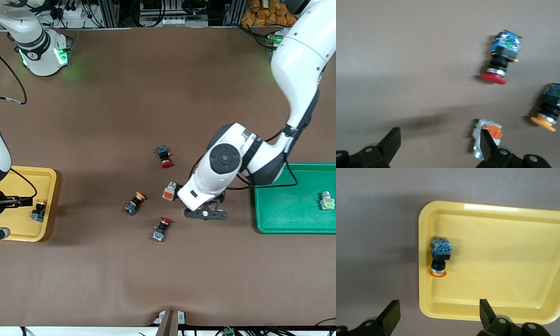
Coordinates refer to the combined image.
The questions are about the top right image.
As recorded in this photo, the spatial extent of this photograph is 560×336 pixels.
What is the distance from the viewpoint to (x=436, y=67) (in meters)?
0.222

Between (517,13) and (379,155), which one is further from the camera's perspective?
(517,13)

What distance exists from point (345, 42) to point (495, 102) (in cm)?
25.9

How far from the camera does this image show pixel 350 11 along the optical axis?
0.197m

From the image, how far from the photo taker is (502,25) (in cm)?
22.7

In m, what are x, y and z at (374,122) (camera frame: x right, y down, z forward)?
(-0.122, 0.060, 0.220)

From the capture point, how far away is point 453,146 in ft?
0.794

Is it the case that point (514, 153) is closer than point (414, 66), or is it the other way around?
point (414, 66)

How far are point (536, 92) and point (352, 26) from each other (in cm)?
32.5

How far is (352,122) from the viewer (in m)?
0.216

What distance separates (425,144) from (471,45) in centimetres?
18.7

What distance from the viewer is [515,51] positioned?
0.677ft

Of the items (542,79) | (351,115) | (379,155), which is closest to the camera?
(379,155)

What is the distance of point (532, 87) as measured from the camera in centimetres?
24.8

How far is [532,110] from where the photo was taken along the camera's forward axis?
0.253 metres

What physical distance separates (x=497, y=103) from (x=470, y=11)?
0.162 meters

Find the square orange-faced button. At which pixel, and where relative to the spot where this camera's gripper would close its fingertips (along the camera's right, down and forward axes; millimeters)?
[495,131], offset (85, 12, 53)

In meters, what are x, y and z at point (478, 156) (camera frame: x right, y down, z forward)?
(0.049, 0.117, 0.224)
